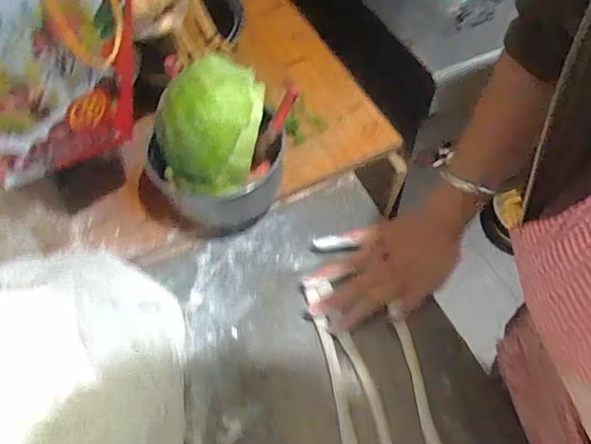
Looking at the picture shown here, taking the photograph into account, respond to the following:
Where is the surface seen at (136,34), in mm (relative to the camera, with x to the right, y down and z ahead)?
(-173, -204, 498)

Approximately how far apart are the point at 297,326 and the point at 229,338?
0.079 meters

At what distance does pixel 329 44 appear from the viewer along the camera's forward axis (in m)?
0.749

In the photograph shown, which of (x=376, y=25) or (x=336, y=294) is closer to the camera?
(x=336, y=294)

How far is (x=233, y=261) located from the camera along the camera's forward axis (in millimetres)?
569

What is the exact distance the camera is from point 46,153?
423 millimetres

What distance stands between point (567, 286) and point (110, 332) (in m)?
0.446

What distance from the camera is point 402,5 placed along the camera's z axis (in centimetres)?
92.3

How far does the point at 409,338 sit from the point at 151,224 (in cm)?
34.8

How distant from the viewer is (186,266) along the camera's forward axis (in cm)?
57.2

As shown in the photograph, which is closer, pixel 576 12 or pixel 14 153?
pixel 576 12

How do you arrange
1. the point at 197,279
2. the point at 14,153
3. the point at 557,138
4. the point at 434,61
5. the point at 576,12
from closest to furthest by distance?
the point at 557,138, the point at 576,12, the point at 14,153, the point at 197,279, the point at 434,61

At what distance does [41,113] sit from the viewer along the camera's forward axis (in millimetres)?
395

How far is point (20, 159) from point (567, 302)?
0.436m

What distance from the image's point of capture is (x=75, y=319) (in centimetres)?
50.0

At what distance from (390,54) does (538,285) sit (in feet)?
1.923

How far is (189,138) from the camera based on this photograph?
1.535ft

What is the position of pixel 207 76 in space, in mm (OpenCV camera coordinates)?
(-88, -146, 459)

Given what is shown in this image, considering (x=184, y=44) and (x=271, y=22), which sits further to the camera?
(x=271, y=22)

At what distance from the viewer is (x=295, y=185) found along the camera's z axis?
61.7cm

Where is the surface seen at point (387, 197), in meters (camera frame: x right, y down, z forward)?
(0.195, -0.052, 0.971)

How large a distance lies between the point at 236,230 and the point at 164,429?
24.8 cm

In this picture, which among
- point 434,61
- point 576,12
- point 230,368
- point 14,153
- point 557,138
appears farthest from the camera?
point 434,61
